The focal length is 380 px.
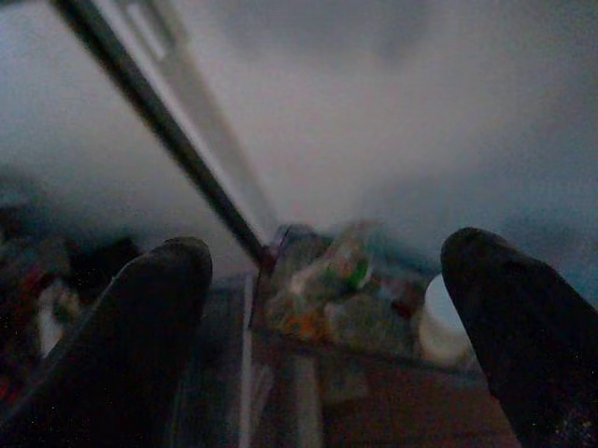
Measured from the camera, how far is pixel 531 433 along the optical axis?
66 millimetres

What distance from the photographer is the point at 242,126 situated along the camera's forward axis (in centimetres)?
26.7

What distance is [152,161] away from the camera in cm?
29.3

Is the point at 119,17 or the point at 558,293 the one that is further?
the point at 119,17

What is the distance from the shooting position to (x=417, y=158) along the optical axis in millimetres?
277

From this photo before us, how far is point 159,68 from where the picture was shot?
0.221 metres

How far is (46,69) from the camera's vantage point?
0.733ft

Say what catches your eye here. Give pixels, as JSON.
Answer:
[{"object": "crumpled bag", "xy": [340, 290]}]

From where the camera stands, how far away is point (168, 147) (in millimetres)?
285

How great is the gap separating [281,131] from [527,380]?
0.741 ft

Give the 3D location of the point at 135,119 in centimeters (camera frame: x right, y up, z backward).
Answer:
(-11.4, 7.4, -25.9)

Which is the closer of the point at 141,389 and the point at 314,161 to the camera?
the point at 141,389

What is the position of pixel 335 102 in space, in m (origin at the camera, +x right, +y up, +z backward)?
(0.021, 0.079, -0.240)

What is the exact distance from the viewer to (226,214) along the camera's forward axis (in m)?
0.358

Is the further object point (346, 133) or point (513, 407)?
point (346, 133)

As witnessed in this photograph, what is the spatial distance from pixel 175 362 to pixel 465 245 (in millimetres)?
70

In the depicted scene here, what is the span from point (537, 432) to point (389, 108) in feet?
0.682

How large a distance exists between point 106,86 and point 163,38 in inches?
2.06
